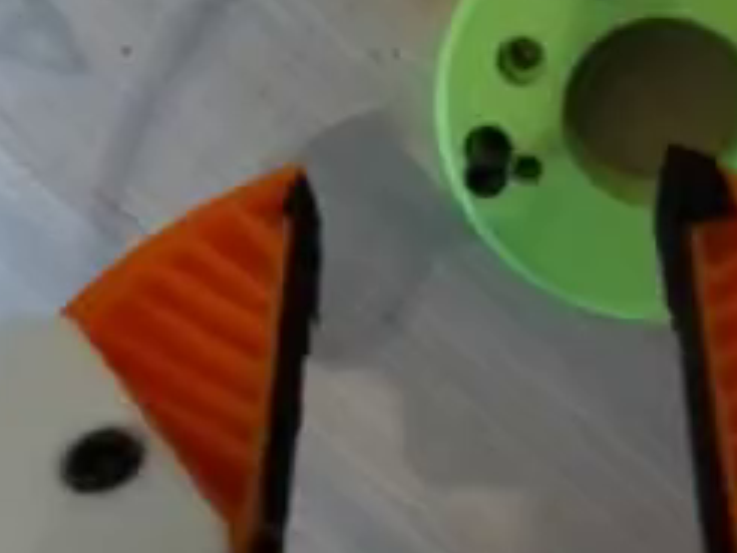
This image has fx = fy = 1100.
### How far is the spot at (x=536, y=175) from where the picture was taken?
Around 8.6in

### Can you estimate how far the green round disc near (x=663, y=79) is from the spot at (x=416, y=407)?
Around 3.8in

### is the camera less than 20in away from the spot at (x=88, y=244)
Yep

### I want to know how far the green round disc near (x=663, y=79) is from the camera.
Around 8.5in

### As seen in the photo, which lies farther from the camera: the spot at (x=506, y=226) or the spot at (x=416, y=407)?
The spot at (x=416, y=407)

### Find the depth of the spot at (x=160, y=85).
Around 9.6in

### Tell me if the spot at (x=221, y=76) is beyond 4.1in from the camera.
Yep

